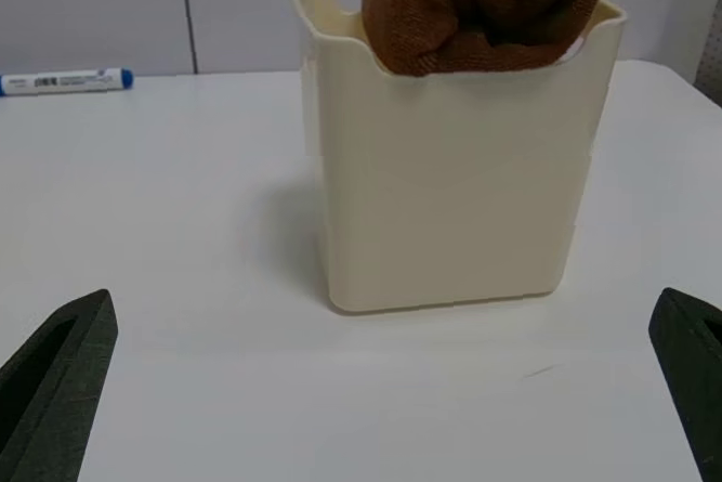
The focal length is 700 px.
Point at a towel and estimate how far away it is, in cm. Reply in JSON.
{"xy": [471, 9], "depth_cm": 24.1}
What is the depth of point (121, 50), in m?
0.604
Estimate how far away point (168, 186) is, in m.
0.438
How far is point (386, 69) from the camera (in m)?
0.253
